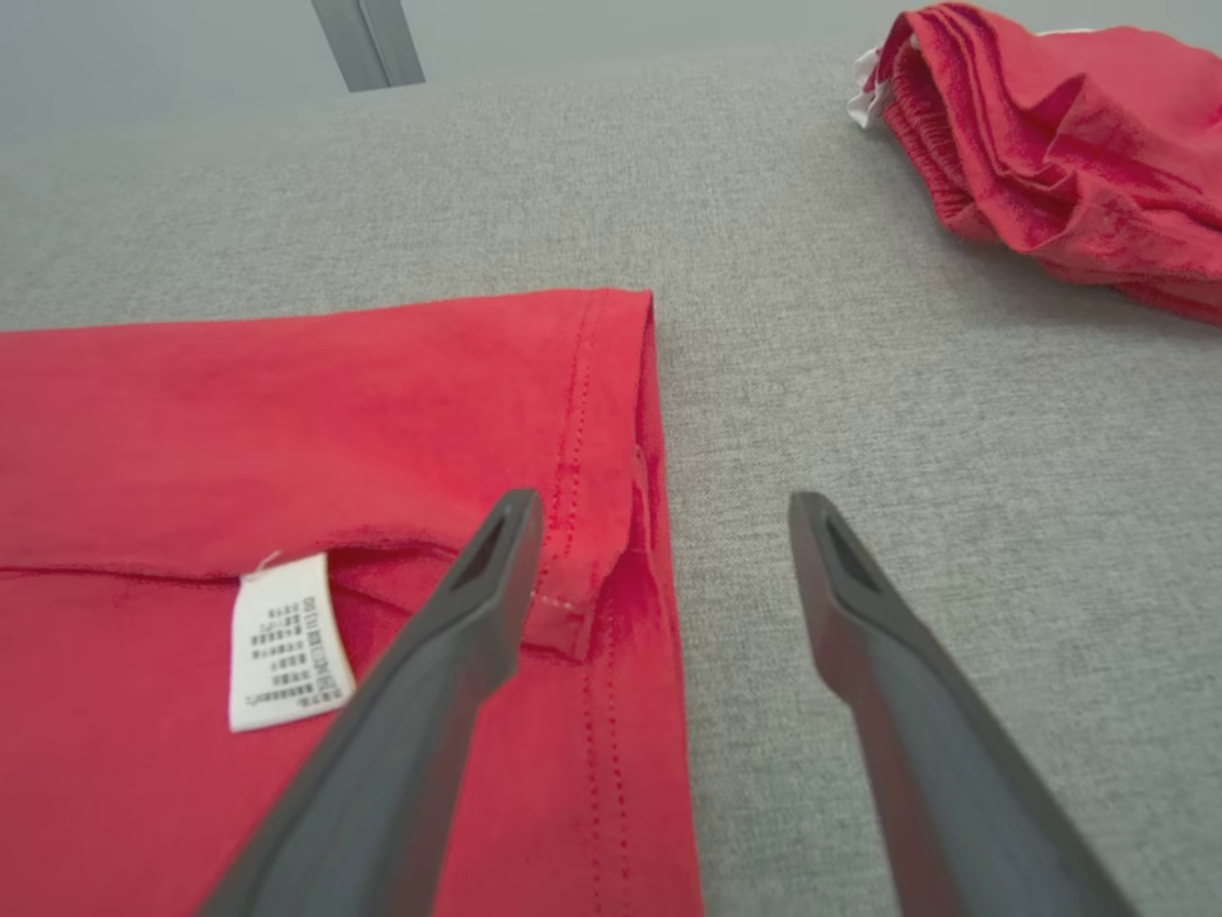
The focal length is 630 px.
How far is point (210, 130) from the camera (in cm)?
30.4
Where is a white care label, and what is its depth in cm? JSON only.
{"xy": [288, 660], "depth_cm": 12.3}
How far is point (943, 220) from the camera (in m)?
0.196
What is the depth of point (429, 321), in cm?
16.8
